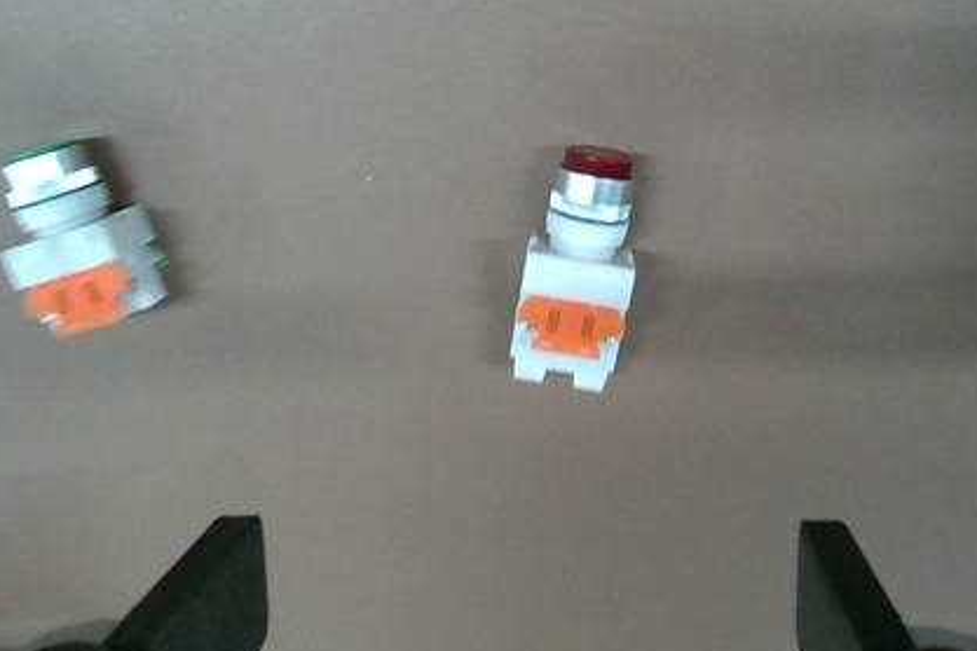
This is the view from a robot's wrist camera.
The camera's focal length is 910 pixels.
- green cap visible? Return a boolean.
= True
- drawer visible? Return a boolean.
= False
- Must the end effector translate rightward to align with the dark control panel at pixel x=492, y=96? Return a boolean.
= Not in frame.
